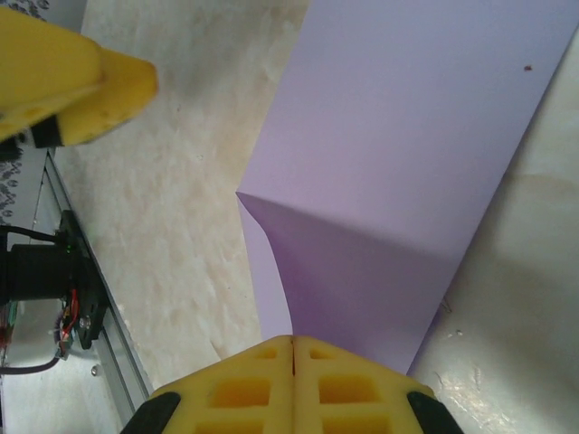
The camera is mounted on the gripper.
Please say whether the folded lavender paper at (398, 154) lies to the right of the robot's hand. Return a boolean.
True

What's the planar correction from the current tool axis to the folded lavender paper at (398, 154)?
Right: 4.2 centimeters, up: 3.6 centimeters

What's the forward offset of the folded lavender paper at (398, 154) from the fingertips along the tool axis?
Roughly 6.7 centimeters

